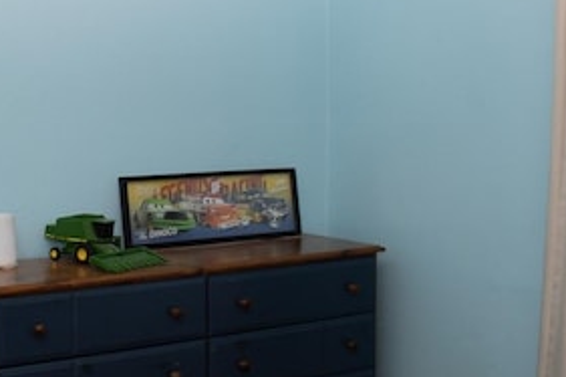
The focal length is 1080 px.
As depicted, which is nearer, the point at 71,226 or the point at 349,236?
the point at 71,226

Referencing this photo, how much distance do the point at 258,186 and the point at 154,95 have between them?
544 mm

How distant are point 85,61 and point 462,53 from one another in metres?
1.29

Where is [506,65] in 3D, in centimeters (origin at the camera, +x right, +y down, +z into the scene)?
(73, -41, 363)

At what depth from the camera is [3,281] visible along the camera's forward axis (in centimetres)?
310

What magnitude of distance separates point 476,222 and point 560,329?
21.5 inches

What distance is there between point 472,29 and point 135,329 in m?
1.52

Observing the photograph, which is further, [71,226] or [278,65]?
[278,65]

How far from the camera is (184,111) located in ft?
12.8

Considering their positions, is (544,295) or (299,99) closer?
(544,295)

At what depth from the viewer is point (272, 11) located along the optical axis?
161 inches

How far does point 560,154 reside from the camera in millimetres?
3290

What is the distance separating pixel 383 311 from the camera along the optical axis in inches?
163

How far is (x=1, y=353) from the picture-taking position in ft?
9.96

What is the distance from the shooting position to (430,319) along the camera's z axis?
3967mm

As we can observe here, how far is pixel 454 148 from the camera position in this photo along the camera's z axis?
3.83 metres

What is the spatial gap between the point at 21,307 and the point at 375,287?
1.36 metres

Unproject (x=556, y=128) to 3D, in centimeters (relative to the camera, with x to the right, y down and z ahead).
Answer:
(80, -18, 330)

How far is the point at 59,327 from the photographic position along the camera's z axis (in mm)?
3146

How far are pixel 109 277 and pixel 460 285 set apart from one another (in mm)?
1281

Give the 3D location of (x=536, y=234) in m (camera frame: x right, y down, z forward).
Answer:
(0.80, 0.14, 3.59)
